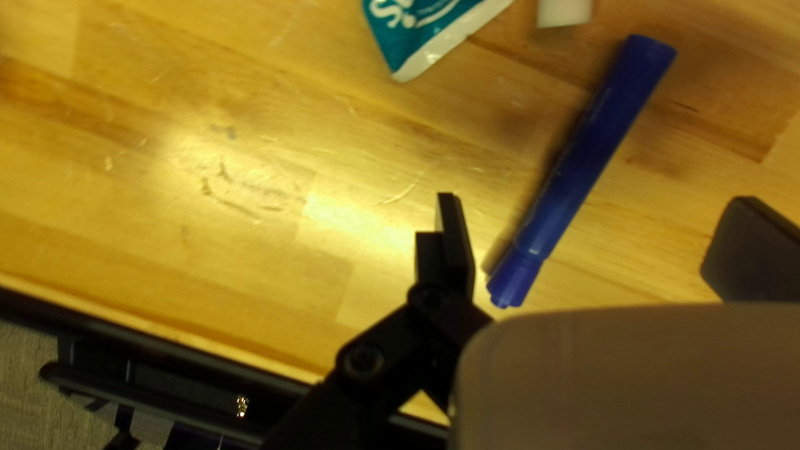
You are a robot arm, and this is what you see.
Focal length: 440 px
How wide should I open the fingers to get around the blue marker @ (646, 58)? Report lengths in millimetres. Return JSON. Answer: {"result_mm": 16}
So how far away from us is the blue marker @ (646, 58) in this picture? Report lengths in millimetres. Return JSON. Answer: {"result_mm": 155}
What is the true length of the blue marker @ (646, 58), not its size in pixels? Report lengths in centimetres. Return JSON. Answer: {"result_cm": 11.9}
